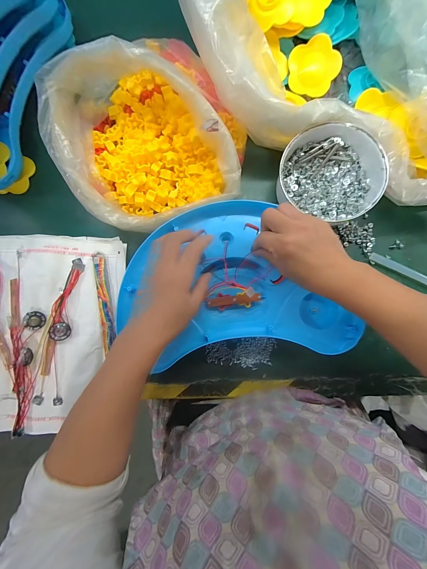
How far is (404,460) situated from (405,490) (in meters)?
0.027

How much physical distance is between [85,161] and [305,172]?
1.094ft

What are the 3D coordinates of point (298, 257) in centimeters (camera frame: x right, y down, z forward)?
(9.3, -3.0, 24.6)

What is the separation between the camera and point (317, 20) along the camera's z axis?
1.065 feet

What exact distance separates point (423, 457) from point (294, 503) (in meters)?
0.610

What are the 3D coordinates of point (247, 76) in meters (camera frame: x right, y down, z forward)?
(0.040, -0.248, 0.266)

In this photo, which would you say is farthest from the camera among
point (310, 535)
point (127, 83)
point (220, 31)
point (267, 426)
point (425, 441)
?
point (425, 441)

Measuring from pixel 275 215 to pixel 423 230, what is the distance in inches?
10.60

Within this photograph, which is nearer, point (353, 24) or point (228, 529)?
point (228, 529)

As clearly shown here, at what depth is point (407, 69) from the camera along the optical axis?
0.964ft

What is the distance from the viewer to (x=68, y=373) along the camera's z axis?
335 millimetres

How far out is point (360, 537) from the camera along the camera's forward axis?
0.484 feet

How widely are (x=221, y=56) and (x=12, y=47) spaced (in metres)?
0.312

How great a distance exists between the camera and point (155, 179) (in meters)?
0.343

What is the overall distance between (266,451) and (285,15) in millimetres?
548

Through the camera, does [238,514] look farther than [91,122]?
No

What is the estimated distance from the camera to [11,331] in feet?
1.086

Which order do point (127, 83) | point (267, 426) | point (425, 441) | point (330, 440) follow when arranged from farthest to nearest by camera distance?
point (425, 441) > point (127, 83) > point (267, 426) > point (330, 440)

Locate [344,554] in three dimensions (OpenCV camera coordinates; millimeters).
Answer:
(84, 173, 143)

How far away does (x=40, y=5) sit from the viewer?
0.326 m

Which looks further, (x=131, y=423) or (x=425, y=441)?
(x=425, y=441)

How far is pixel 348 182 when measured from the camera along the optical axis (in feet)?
1.128

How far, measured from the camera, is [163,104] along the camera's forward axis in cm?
33.4
